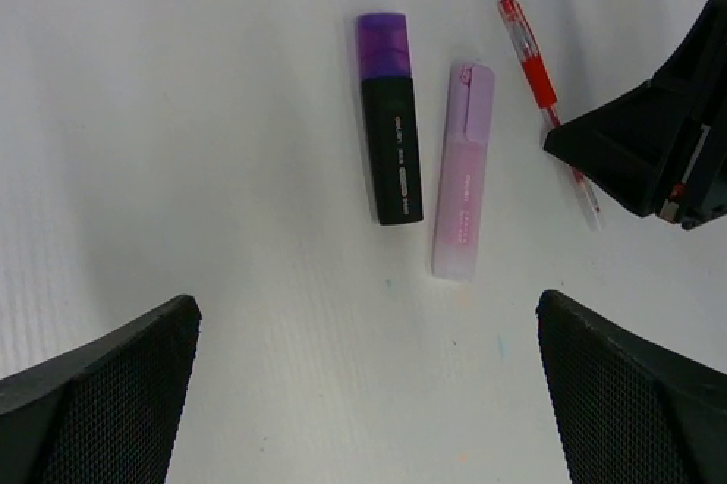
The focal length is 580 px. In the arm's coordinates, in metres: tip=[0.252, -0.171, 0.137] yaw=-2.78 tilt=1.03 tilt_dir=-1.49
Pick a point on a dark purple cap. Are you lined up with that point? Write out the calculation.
Dark purple cap: pixel (383, 33)
Where the gripper would land, going straight down: (252, 296)
Offset right in the picture ≈ 0.057 m
Offset up in the picture ≈ 0.128 m
Picture right, in the arm's axes = (cos(yaw), sin(yaw)) = (cos(-2.78), sin(-2.78)) = (-0.935, -0.354)
Picture up, in the arm's axes = (-sin(yaw), cos(yaw)) = (0.354, -0.935)
Move = offset right × picture right + offset up × picture up = 0.057 × (-0.935, -0.354) + 0.128 × (0.354, -0.935) = (-0.008, -0.140) m
Goal = tip + move = (0.252, -0.171) + (-0.008, -0.140) = (0.244, -0.311) m
Distance to move = √((-0.008)² + (-0.140)²) = 0.140 m
Lined up (within 0.02 m)? 0.140 ≥ 0.02, so no
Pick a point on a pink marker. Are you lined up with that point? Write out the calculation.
Pink marker: pixel (471, 78)
Where the gripper would land, going straight down: (252, 296)
Offset right in the picture ≈ 0.109 m
Offset up in the picture ≈ 0.114 m
Picture right, in the arm's axes = (cos(yaw), sin(yaw)) = (cos(-2.78), sin(-2.78)) = (-0.935, -0.354)
Picture up, in the arm's axes = (-sin(yaw), cos(yaw)) = (0.354, -0.935)
Move = offset right × picture right + offset up × picture up = 0.109 × (-0.935, -0.354) + 0.114 × (0.354, -0.935) = (-0.062, -0.145) m
Goal = tip + move = (0.252, -0.171) + (-0.062, -0.145) = (0.190, -0.316) m
Distance to move = √((-0.062)² + (-0.145)²) = 0.158 m
Lined up (within 0.02 m)? 0.158 ≥ 0.02, so no
